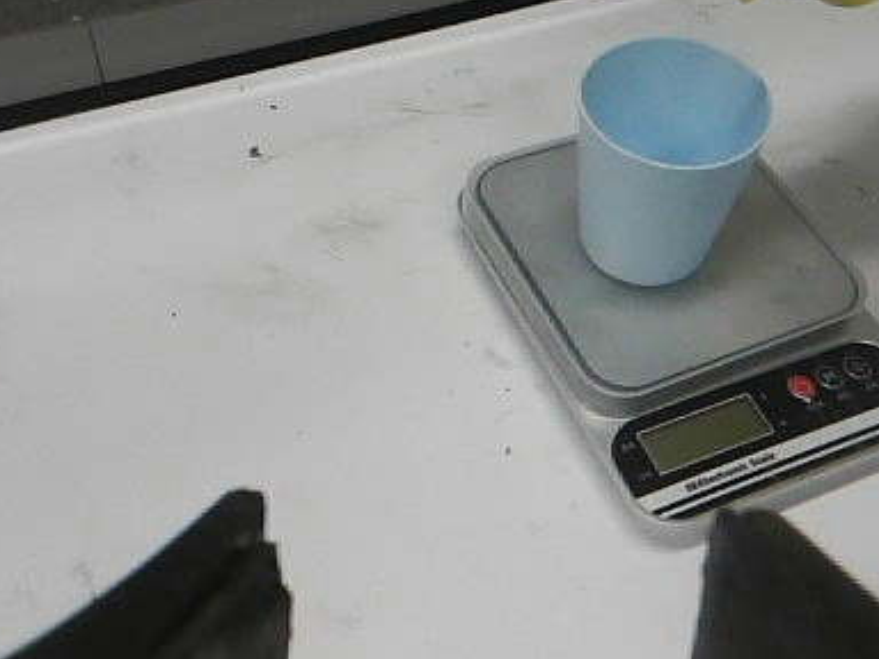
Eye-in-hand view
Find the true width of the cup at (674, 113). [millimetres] About 67 millimetres, judging by the image.
